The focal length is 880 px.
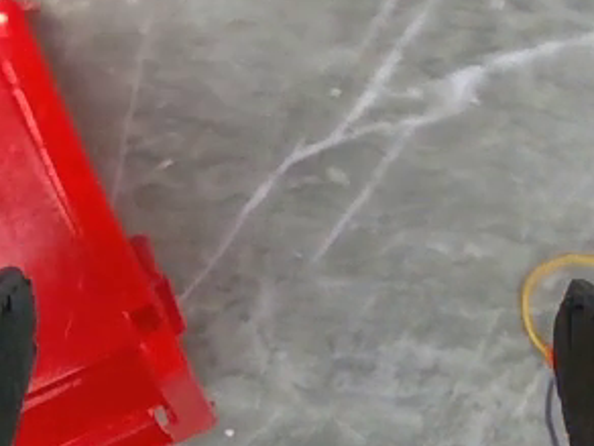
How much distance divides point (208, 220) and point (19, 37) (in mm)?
111

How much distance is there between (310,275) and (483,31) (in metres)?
0.107

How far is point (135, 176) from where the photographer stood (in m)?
0.292

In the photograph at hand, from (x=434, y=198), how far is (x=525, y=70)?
0.189 ft

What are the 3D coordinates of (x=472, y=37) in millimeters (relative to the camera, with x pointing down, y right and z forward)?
(-66, 63, 309)

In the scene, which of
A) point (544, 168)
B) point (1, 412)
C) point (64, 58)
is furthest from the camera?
point (544, 168)

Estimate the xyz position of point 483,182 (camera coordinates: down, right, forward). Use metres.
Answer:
(-0.015, 0.069, 0.321)

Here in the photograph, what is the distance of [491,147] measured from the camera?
12.55 inches

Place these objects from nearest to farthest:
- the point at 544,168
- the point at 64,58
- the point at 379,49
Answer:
1. the point at 64,58
2. the point at 379,49
3. the point at 544,168

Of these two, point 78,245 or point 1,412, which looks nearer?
point 1,412

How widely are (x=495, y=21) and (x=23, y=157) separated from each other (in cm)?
16.8

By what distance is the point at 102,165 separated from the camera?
0.289m

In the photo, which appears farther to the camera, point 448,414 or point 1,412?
point 448,414

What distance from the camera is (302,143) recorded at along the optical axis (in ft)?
0.993

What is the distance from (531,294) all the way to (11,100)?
19.9 centimetres

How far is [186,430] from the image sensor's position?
0.877 ft

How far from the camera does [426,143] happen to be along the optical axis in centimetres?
31.3

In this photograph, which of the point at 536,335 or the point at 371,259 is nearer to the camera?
the point at 371,259

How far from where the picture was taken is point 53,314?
291 millimetres

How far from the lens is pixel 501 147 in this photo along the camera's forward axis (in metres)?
0.320

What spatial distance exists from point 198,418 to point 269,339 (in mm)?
58

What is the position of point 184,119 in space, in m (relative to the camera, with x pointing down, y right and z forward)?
(-0.035, -0.037, 0.292)

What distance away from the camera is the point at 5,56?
20.3cm
